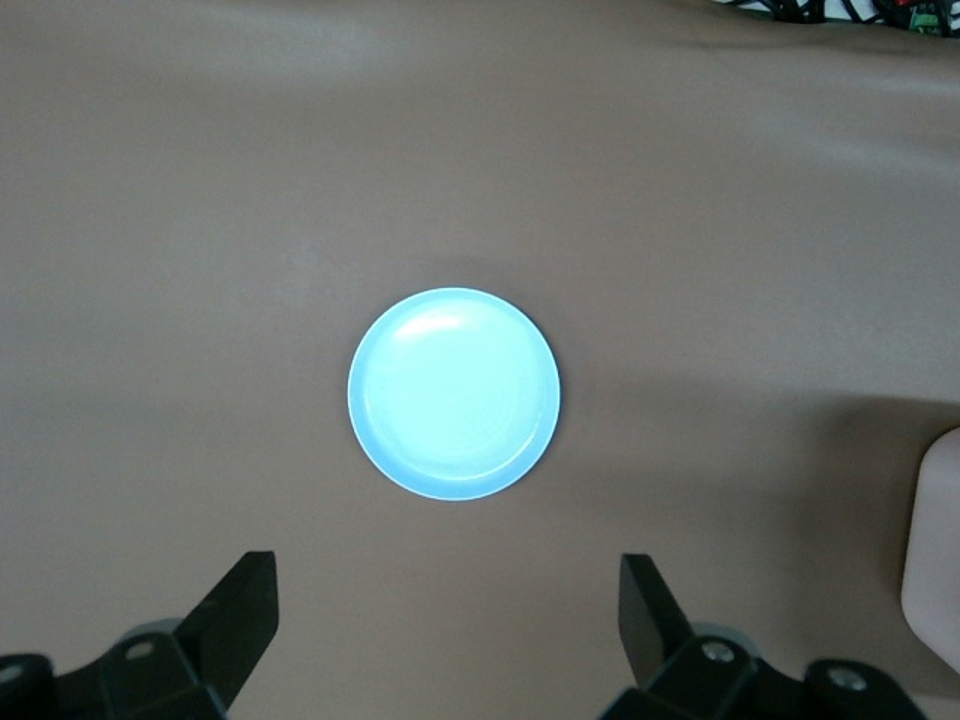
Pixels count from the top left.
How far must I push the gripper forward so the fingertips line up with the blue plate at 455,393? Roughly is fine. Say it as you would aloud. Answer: Thirty-six centimetres.
